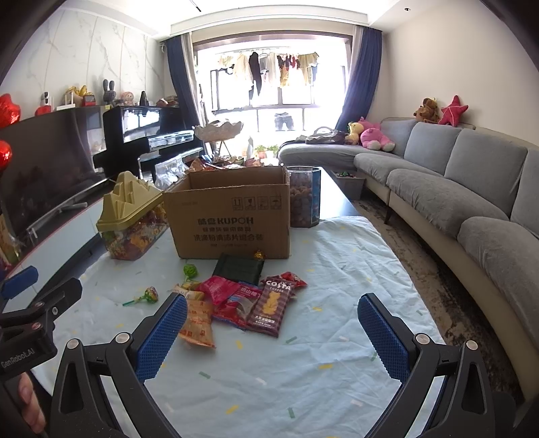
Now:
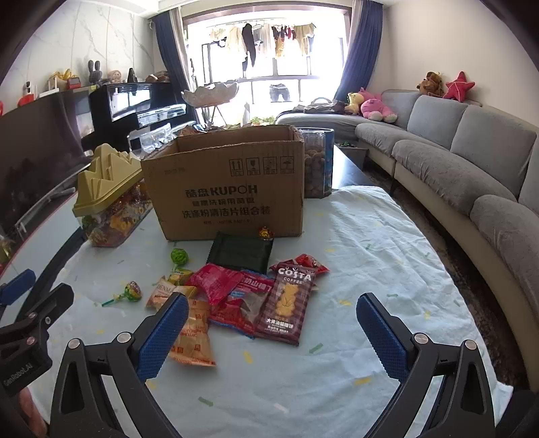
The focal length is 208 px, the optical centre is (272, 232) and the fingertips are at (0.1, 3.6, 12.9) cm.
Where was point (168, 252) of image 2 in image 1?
[181, 267]
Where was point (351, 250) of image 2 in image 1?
[328, 270]
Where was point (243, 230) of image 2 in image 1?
[241, 252]
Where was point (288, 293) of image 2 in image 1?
[272, 298]
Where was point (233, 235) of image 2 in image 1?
[234, 256]
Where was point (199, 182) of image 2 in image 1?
[208, 213]
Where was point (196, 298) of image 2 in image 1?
[203, 300]
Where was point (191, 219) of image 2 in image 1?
[200, 242]
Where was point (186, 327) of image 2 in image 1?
[195, 317]
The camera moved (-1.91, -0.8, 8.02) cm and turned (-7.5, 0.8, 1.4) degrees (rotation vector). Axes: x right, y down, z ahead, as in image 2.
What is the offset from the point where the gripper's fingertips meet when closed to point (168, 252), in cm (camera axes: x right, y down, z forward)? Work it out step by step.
Match in image 1: (181, 267)
Lens distortion: too large to triangulate
Estimated depth ≈ 30.6 cm
Right of the camera ≈ -16.8 cm
Down from the camera ≈ 3.3 cm
From the fingertips = (right, down, depth) − fingertips = (-16.8, 3.3, 30.6) − (0.1, 3.6, 12.9) = (-16.9, -0.3, 17.7) cm
Between the fingers? no
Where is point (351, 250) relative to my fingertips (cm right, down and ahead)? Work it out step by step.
Match in image 1: (328, 270)
Lens distortion: too large to triangulate
Estimated depth ≈ 28.8 cm
Right of the camera ≈ 11.6 cm
Down from the camera ≈ 2.6 cm
From the fingertips = (right, down, depth) − fingertips = (11.6, 2.6, 28.8) − (0.1, 3.6, 12.9) = (11.5, -1.0, 15.9) cm
Between the fingers? no
